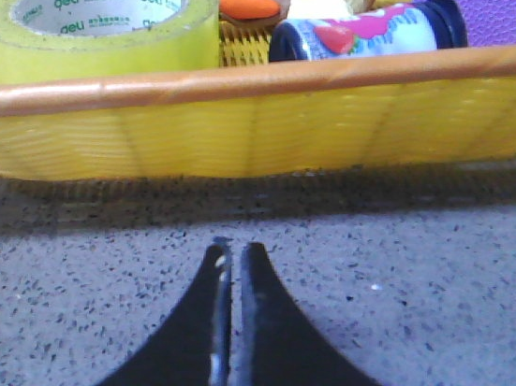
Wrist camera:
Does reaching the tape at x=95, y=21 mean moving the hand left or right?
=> Left.
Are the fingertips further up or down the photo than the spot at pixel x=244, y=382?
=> Up.
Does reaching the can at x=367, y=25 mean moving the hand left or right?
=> Right.
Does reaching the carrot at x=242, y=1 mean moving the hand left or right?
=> Right.
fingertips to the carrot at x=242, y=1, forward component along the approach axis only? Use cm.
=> 21.6 centimeters.
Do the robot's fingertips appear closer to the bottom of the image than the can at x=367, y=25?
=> Yes.
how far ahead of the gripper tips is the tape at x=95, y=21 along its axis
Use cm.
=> 17.3 centimeters.
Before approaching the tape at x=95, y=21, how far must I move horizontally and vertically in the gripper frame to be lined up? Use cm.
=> Left 7.5 centimeters; up 4.8 centimeters.
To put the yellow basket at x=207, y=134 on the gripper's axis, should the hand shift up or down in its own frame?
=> Up.
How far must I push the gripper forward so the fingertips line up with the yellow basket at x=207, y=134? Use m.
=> 0.047 meters.
